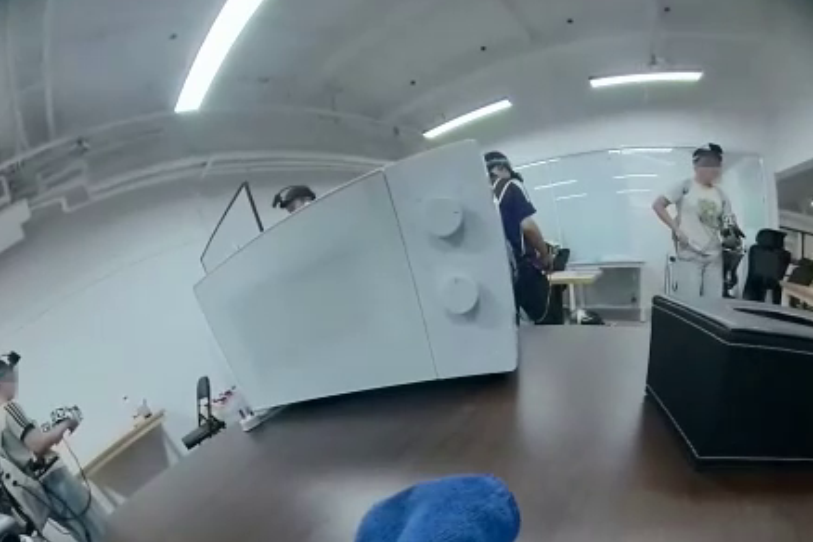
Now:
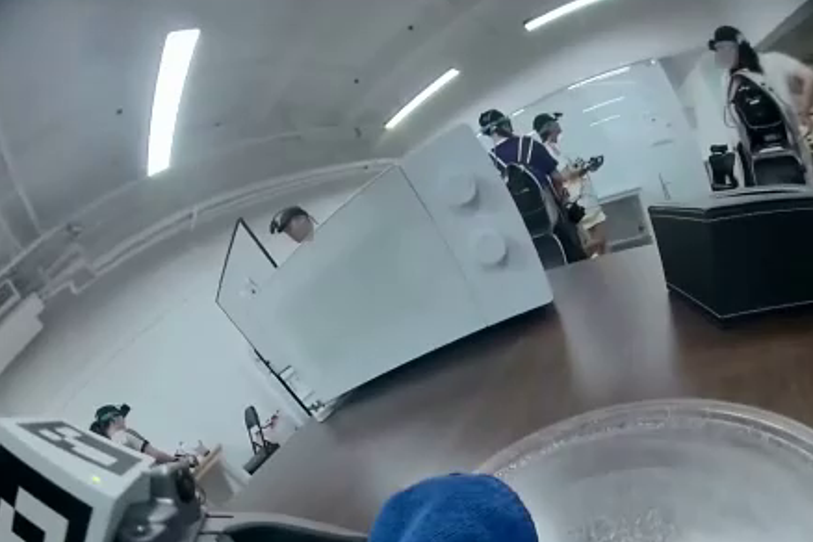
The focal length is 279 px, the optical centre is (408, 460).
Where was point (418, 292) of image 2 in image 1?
[372, 322]
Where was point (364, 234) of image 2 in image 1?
[329, 243]
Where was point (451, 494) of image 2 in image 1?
on the gripper
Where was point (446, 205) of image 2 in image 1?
[423, 231]
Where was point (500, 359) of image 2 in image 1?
[437, 424]
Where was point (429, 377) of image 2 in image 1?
[361, 420]
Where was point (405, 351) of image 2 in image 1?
[347, 381]
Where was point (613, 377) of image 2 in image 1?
[547, 501]
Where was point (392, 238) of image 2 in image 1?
[357, 255]
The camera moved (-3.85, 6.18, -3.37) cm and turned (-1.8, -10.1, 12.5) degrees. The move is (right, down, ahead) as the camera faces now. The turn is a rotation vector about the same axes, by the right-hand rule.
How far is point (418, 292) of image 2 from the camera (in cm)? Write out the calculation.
Same point in image 1: (372, 322)
Lens distortion: too large to triangulate
Depth by eye ~ 35.2 cm
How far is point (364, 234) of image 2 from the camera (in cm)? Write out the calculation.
Same point in image 1: (329, 243)
Lens distortion: too large to triangulate
Depth by eye ~ 30.9 cm
